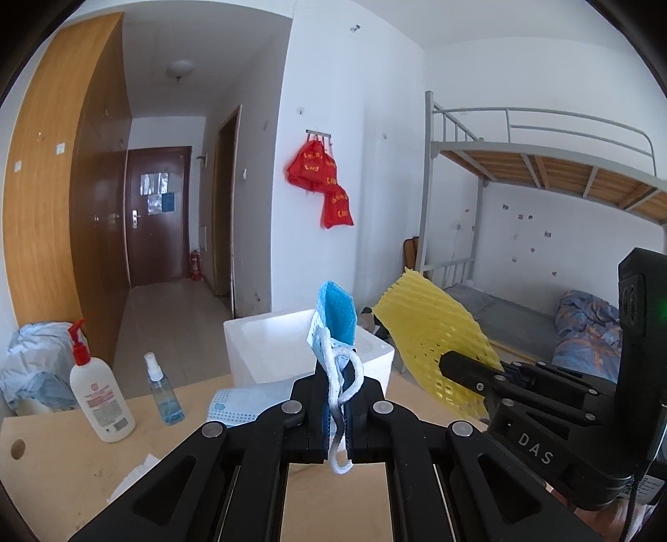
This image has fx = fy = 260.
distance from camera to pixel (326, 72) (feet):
4.4
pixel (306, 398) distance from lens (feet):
0.3
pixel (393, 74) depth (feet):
5.5
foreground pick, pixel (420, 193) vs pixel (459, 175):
pixel (459, 175)
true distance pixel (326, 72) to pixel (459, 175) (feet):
4.8
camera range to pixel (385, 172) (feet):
6.4
